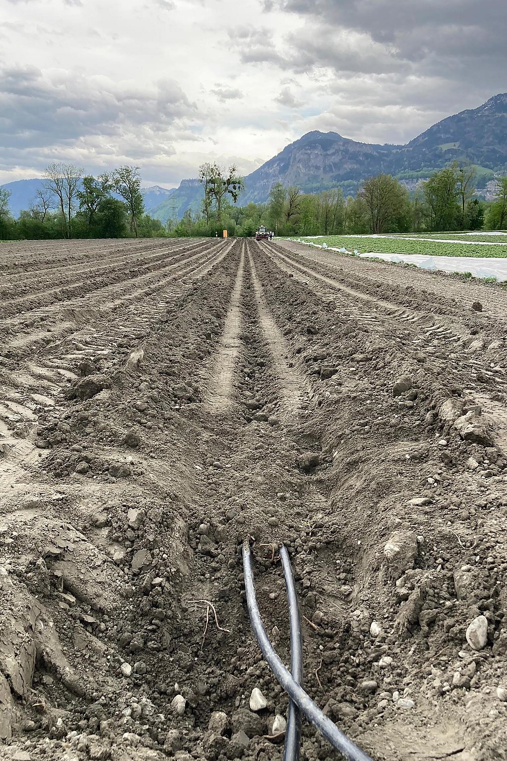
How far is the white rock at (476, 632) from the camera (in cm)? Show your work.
Opposite edges: (479, 615), (477, 650)
Physical size ≈ 18.9 cm
Size in the image = √((479 - 477)² + (650 - 615)²) = 35 px
Focal length ≈ 430 px
Distance from the camera = focal length × physical size / size in the image = 430 × 18.9 / 35 = 232.2 cm
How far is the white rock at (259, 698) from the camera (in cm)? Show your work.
Opposite edges: (256, 687), (256, 712)
Physical size ≈ 13.6 cm
Size in the image = 712 - 687 = 25 px
Distance from the camera = focal length × physical size / size in the image = 430 × 13.6 / 25 = 233.9 cm
